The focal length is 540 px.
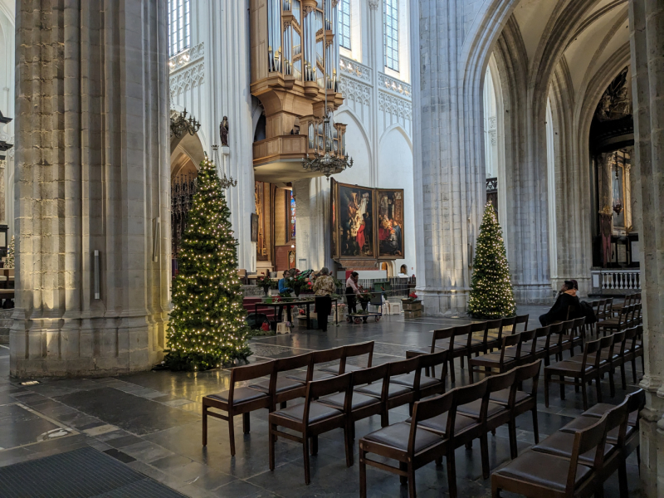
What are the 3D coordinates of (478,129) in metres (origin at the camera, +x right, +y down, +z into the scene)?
(4.35, -3.53, 15.95)

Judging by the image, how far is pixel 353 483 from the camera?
11.9 feet

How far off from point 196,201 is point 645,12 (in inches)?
242

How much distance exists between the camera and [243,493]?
349 centimetres

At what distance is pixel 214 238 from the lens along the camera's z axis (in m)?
7.94

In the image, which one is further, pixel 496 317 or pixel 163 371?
pixel 496 317

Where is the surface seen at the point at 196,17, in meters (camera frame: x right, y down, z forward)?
(-5.52, -9.41, 21.88)

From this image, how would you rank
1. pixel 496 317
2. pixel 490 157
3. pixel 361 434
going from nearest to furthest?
pixel 361 434 → pixel 496 317 → pixel 490 157

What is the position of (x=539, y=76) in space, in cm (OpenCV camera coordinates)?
(804, -666, 2080)

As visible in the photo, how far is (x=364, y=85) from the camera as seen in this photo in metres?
26.3

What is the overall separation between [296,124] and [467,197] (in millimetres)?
8372

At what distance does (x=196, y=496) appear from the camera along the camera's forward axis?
3.45 m

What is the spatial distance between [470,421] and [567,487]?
3.69ft

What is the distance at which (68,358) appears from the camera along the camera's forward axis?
7.52 metres

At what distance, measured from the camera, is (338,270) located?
923 inches

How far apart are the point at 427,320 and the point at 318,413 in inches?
423

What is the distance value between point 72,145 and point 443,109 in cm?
1099

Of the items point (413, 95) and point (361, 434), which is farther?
point (413, 95)

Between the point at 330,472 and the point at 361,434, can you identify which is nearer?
the point at 330,472

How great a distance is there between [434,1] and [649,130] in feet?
46.9

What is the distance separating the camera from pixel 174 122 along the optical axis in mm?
19469

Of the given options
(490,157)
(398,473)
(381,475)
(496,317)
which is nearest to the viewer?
(398,473)

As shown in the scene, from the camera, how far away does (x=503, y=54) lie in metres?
20.7
